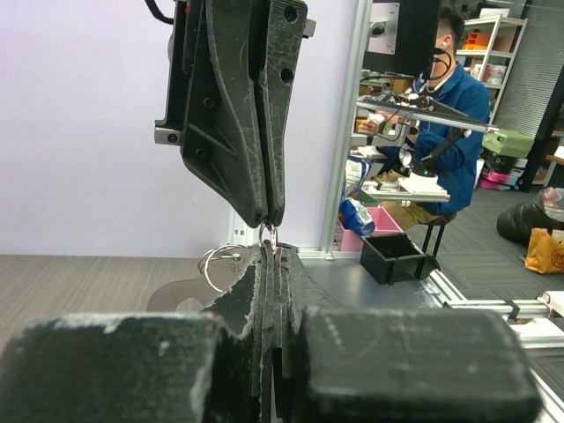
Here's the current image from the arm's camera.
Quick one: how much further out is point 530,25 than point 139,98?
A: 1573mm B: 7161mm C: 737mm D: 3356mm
D
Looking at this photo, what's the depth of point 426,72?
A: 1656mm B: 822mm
B
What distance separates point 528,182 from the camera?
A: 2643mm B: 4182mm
B
